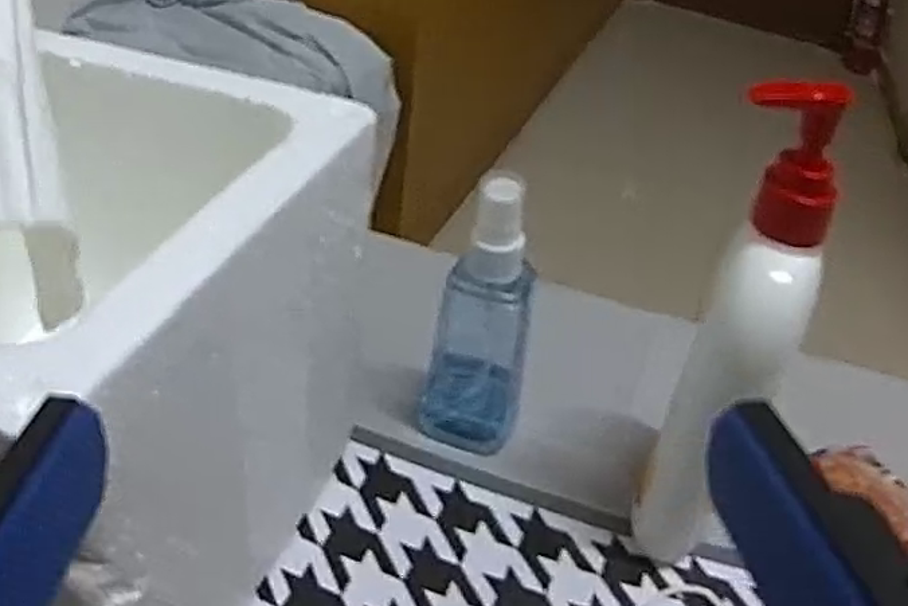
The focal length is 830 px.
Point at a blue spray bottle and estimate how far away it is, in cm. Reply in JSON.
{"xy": [478, 329], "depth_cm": 33.0}
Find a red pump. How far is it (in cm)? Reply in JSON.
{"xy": [798, 199], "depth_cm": 24.5}
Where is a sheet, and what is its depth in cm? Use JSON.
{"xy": [16, 140], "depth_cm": 19.3}
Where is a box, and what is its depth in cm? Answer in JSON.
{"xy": [270, 289], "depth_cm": 23.3}
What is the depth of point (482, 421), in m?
0.353
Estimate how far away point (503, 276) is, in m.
0.325
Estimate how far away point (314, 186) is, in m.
0.245
